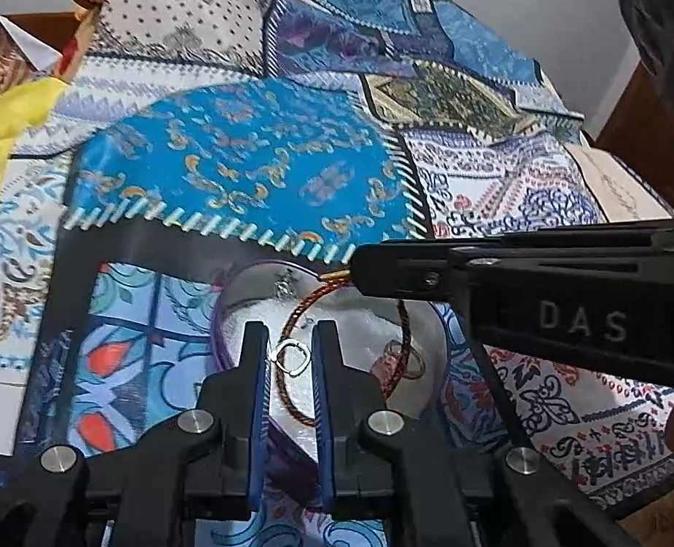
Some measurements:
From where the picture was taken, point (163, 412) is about 166 millimeters away.
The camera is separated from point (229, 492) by 66 millimeters.
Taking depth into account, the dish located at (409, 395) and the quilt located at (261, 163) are 177 millimeters apart.
